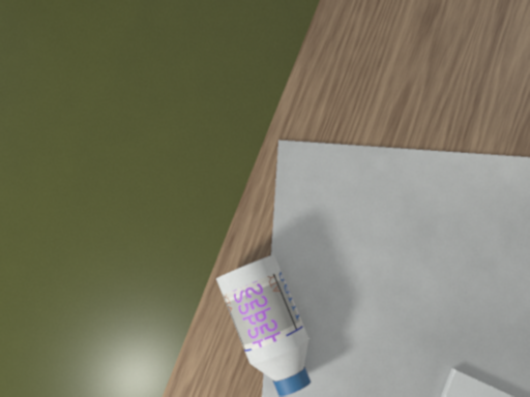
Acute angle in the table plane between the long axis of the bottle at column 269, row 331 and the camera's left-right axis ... 68 deg
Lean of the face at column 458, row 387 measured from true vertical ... 90 deg
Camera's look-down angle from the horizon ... 81 deg
